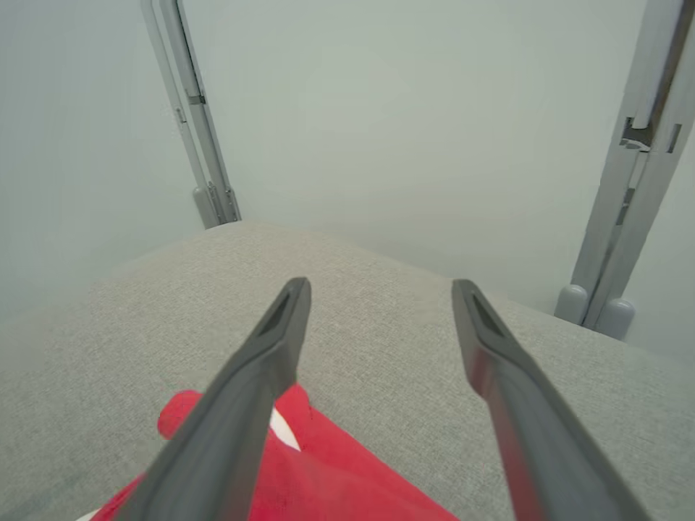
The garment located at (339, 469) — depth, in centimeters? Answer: Approximately 19.3 centimeters.
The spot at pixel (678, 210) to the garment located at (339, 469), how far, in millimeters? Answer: Approximately 527 millimeters.
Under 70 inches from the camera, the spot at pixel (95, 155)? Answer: Yes.
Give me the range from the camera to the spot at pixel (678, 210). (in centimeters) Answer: Approximately 43.0 centimeters.
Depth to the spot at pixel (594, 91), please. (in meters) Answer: Approximately 0.435 meters.
